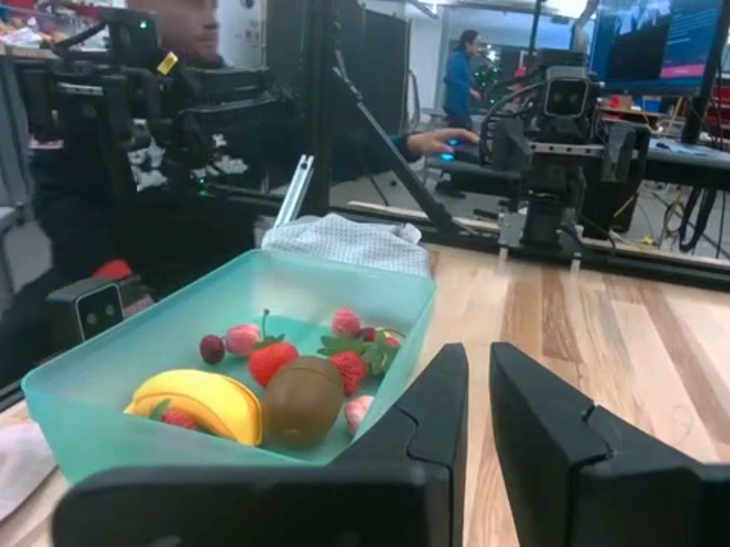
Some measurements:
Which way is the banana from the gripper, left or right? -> The answer is left.
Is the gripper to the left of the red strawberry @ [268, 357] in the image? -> No
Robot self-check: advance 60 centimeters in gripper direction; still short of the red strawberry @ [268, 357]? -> No
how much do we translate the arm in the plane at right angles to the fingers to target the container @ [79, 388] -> That's 22.3 centimeters to the left and 11.2 centimeters down.
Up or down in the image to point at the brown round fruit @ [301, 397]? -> Down from the camera's view.
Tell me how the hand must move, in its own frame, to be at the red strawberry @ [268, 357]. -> Measured from the fingertips in gripper coordinates, the red strawberry @ [268, 357] lies 13.3 centimeters to the left, 13.4 centimeters down and 23.1 centimeters forward.
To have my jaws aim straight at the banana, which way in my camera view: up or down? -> Nudge it down.
